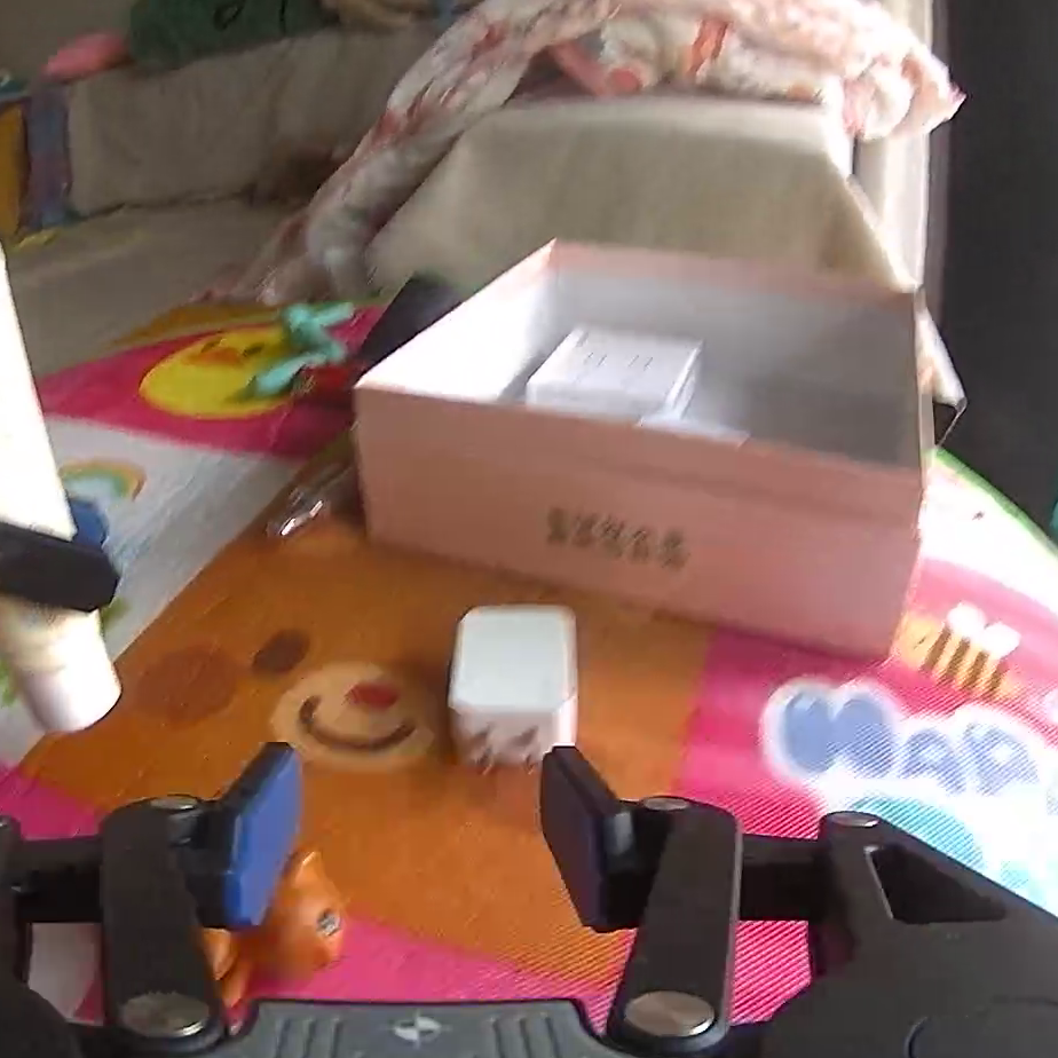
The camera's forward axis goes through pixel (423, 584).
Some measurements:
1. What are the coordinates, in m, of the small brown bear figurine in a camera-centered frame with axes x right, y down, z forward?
[-0.025, 0.082, 0.182]
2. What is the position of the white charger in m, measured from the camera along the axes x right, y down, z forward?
[0.027, 0.036, 0.237]
